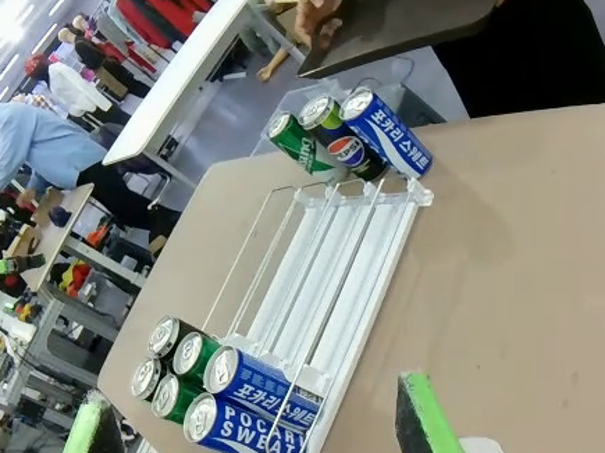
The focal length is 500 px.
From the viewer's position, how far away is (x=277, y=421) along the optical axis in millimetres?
487

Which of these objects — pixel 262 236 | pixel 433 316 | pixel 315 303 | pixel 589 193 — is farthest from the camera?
pixel 262 236

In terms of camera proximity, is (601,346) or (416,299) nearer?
(601,346)

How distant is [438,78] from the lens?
2.276m

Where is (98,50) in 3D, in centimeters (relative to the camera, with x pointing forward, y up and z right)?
(401.8, 155.8, -176.8)

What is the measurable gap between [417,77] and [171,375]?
2201 mm

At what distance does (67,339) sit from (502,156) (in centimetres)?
292.5

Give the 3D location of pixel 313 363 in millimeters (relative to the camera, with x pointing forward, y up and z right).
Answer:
(594, -164, 14)

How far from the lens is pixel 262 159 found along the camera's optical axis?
1.020 meters

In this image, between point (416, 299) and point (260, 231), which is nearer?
point (416, 299)

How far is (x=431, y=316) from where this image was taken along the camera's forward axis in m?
0.516

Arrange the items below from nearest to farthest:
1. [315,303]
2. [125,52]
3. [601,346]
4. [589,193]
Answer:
[601,346] → [589,193] → [315,303] → [125,52]

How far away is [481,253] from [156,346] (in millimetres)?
395

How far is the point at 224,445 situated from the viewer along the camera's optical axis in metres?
0.455

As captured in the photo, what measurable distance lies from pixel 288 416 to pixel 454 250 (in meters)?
0.253

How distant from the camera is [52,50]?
4035 millimetres

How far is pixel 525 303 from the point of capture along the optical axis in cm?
44.5

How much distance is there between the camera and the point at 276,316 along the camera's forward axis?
694 mm

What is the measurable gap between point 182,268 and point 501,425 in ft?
2.470

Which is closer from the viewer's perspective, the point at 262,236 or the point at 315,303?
the point at 315,303

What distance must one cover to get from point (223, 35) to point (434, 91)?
98.4 centimetres

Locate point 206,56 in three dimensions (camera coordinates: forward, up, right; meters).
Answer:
(2.053, 0.727, -0.403)

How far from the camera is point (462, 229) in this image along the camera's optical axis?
1.810 feet
